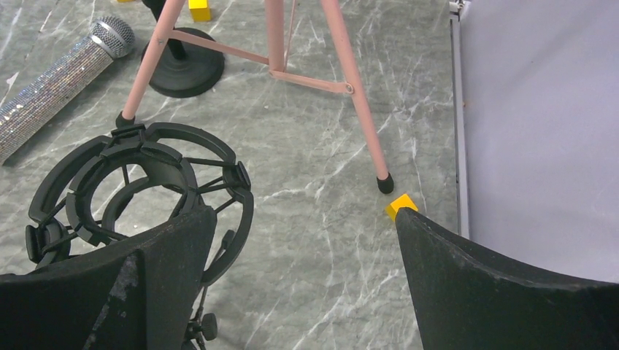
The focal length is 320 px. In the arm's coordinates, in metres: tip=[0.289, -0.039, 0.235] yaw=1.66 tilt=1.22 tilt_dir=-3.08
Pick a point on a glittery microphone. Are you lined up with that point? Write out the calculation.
Glittery microphone: at (28, 111)
Going straight down, the gripper lands at: (296, 258)
Gap right in the picture ≈ -0.317 m
Gap up in the picture ≈ 0.160 m
Picture right, in the arm's axes = (cos(yaw), sin(yaw)) = (cos(1.66), sin(1.66)) = (-0.089, 0.996)
Picture up, in the arm's axes = (-sin(yaw), cos(yaw)) = (-0.996, -0.089)
Move = gap right * picture right + gap up * picture up = -0.317 * (-0.089, 0.996) + 0.160 * (-0.996, -0.089) = (-0.131, -0.330) m
Goal = tip + move = (0.289, -0.039) + (-0.131, -0.330) = (0.158, -0.369) m
Length of the move = sqrt((-0.131)^2 + (-0.330)^2) = 0.355 m
Lined up (within 0.02 m)? 0.355 >= 0.02, so no
